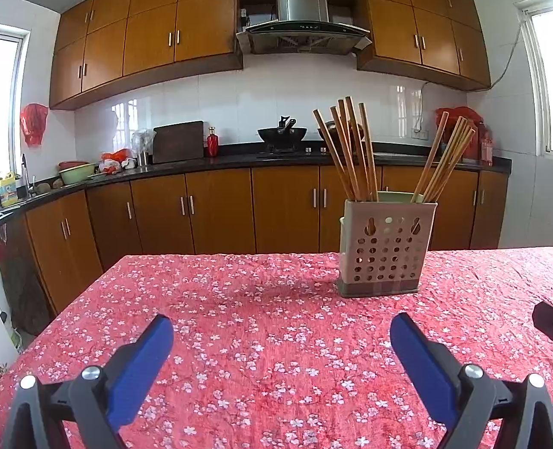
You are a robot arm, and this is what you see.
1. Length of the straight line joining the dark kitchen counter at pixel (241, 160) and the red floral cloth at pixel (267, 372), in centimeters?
roughly 133.7 centimeters
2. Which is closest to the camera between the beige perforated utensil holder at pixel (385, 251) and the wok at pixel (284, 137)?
the beige perforated utensil holder
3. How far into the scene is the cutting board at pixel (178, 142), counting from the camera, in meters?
roughly 1.822 meters
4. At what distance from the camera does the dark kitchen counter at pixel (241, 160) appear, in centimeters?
roughly 145.4 centimeters
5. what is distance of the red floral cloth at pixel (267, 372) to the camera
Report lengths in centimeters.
roughly 23.2 centimeters
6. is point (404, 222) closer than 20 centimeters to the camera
no
